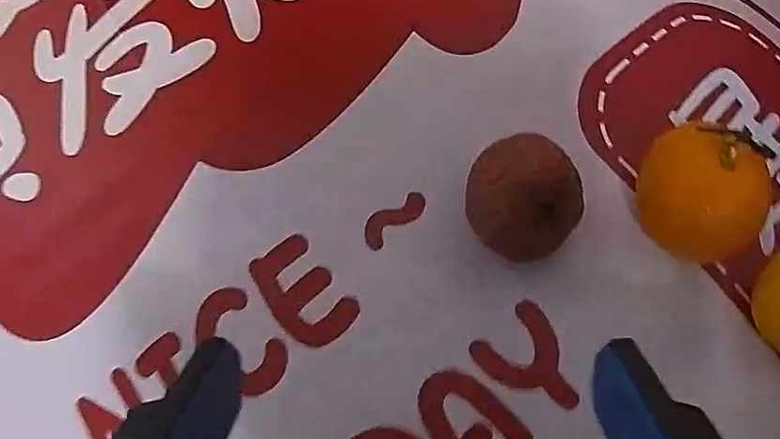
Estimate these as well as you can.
I'm curious how wide the dark brown round fruit seen at x=525, y=199 is.
30 millimetres
